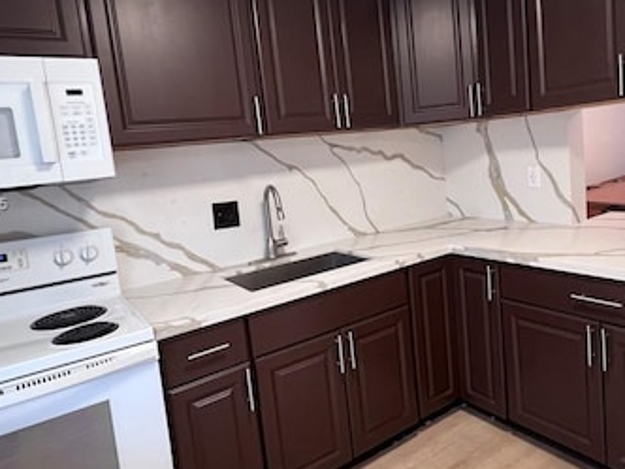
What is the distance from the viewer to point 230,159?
231 cm

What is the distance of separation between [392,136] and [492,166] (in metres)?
0.58

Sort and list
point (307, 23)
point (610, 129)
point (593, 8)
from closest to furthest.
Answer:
point (593, 8)
point (307, 23)
point (610, 129)

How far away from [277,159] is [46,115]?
3.48ft

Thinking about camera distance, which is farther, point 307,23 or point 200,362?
point 307,23

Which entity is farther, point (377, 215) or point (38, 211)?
point (377, 215)

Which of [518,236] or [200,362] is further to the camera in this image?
[518,236]

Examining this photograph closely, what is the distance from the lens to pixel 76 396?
1458 millimetres

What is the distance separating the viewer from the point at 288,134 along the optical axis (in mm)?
2111

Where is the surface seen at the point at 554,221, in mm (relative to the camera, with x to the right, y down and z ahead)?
(1220, -69, 2358)

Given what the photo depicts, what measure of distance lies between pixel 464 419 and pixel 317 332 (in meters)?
1.00

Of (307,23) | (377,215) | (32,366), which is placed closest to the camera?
(32,366)

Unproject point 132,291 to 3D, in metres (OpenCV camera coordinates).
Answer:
(-0.71, 0.22, 2.12)

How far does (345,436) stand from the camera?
6.78ft

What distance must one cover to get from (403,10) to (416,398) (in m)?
1.83

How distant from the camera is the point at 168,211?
2192mm

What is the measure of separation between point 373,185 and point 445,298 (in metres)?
0.75

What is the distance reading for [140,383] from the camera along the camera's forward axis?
1546 mm

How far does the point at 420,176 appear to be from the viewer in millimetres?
2831

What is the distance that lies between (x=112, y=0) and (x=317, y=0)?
83 cm

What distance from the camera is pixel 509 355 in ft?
6.88

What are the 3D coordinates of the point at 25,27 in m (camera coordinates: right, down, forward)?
(-0.88, -0.66, 1.64)

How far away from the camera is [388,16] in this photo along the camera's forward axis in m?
2.33
